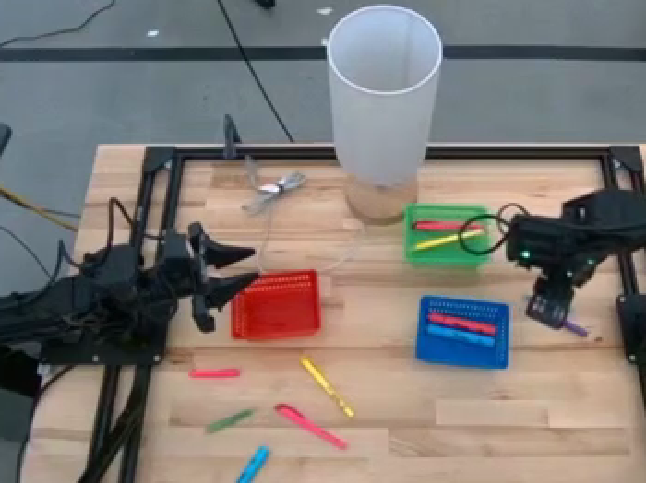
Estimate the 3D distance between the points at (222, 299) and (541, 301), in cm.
47.1
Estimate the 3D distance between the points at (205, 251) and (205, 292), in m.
0.085
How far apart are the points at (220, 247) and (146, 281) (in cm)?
11.7
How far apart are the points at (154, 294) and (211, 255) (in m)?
0.104
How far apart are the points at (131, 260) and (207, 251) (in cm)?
13.4
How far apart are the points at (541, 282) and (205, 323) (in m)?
0.494
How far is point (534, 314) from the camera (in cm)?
83.5
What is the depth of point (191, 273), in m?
0.866
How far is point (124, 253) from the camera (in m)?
0.801
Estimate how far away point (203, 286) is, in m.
0.860
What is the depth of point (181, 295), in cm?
88.0
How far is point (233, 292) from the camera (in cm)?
88.9
